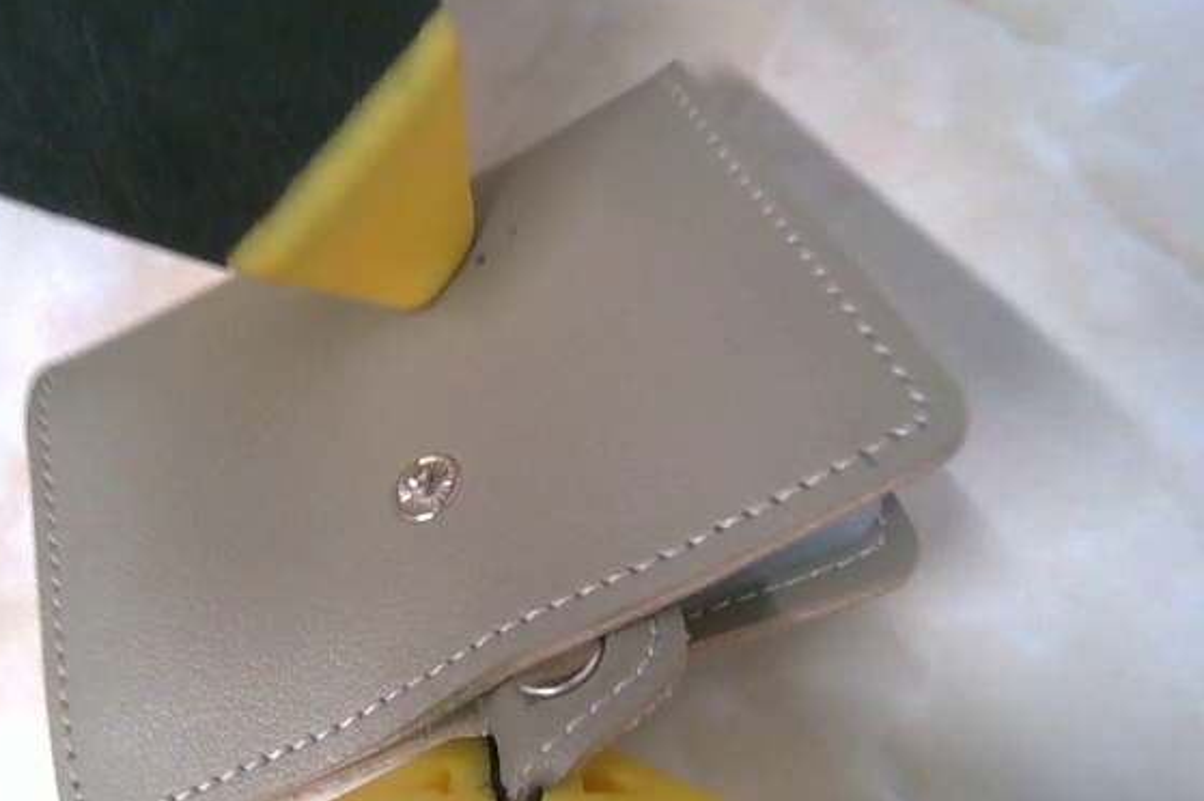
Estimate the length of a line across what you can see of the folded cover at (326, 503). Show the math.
Real size ≈ 10.9 cm
Edges: (43, 644), (842, 247)
Apparent size = √((842 - 43)² + (644 - 247)²) = 892 px
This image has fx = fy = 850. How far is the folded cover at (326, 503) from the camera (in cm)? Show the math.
Depth = focal length × real size / apparent size = 850 × 10.9 / 892 = 10.4 cm
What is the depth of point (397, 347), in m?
0.110
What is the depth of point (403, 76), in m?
0.088
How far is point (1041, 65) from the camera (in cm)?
11.7
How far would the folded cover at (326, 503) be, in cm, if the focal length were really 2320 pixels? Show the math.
Depth = focal length × real size / apparent size = 2320 × 10.9 / 892 = 28.3 cm
